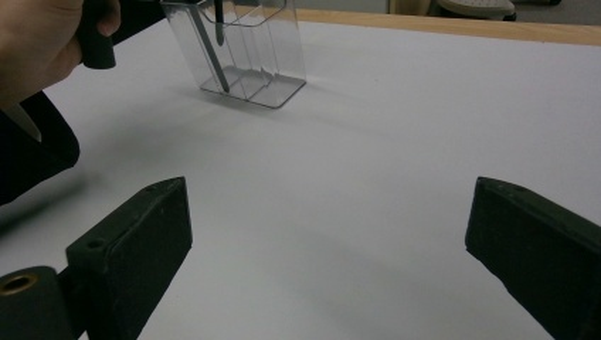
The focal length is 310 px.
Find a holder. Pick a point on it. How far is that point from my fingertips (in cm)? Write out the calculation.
Where the fingertips would meet: at (324, 187), depth ≈ 11.2 cm
Holder: at (244, 54), depth ≈ 28.4 cm
Forward = object depth - fingertip depth = 28.4 - 11.2 = 17.2 cm
Right of the fingertips ≈ -6.0 cm
Down from the fingertips ≈ -11.3 cm
Straight-line distance = sqrt(forward^2 + right^2 + down^2) = sqrt(17.2^2 + (-6.0)^2 + (-11.3)^2) = 21.4 cm
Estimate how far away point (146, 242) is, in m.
0.069
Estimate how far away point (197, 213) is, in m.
0.238
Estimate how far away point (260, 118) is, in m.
0.312
